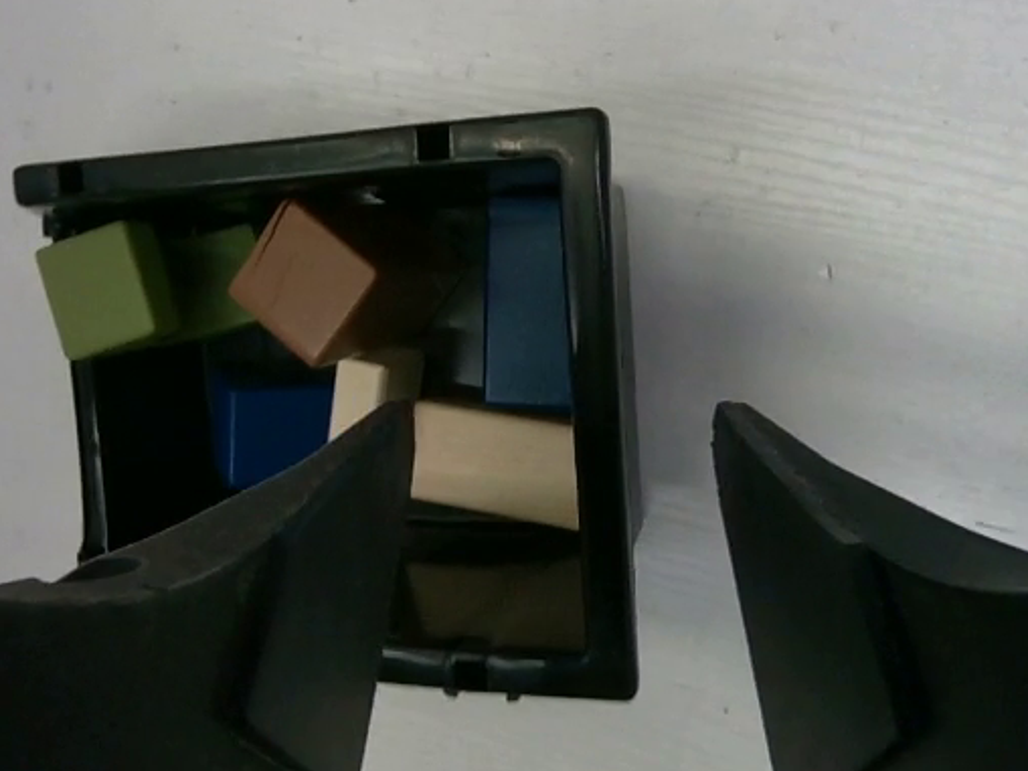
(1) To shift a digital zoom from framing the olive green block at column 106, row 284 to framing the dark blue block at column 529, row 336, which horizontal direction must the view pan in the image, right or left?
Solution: Right.
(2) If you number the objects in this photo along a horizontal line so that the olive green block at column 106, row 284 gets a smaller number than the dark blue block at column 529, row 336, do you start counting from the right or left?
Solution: Left.
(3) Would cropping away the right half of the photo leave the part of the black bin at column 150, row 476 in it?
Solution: Yes.
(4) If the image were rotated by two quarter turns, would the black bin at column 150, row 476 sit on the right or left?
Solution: Right.
